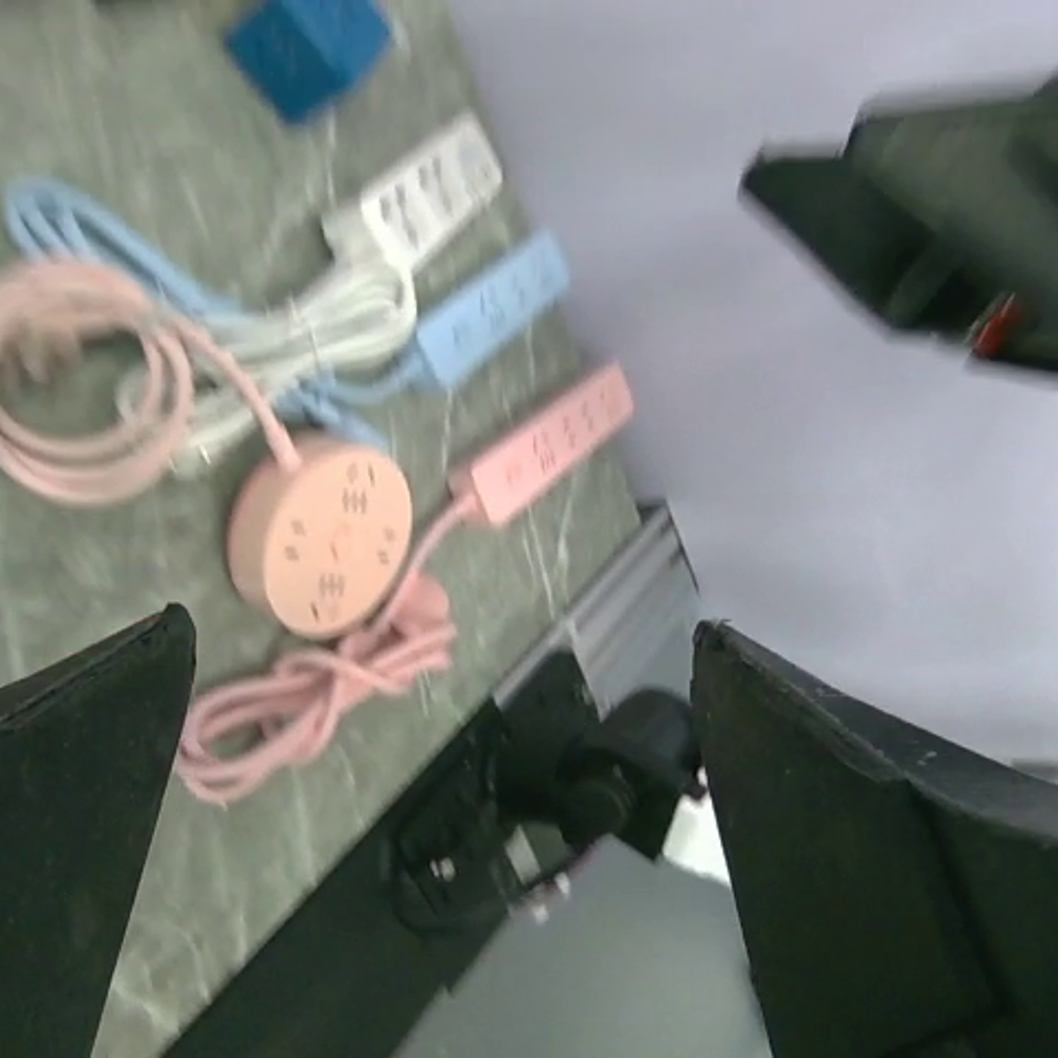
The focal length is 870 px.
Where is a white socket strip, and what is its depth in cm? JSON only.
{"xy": [437, 188], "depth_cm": 52.0}
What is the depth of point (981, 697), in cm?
67.0
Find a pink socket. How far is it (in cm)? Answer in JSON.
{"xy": [318, 534], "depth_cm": 42.5}
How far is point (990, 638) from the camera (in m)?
0.639
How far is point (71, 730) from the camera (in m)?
0.105
